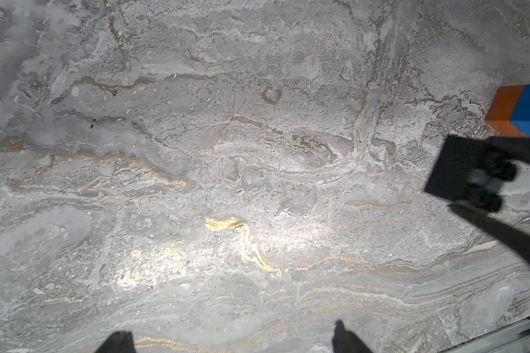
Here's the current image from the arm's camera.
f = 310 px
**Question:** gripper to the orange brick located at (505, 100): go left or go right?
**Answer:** right

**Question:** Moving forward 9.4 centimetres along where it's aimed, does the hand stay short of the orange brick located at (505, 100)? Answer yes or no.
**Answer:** yes

